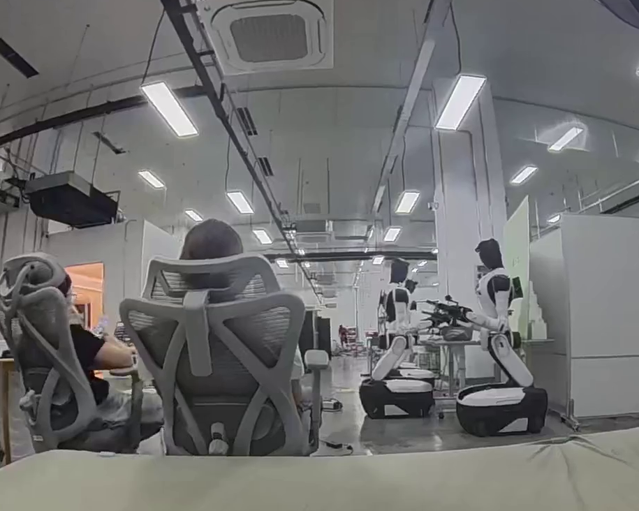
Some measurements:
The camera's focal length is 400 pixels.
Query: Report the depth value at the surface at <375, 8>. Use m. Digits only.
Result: 4.63
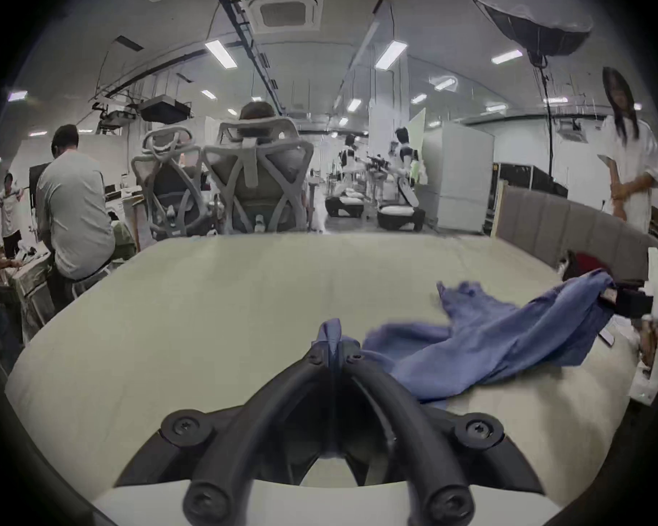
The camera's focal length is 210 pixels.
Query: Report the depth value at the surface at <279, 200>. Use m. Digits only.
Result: 0.99
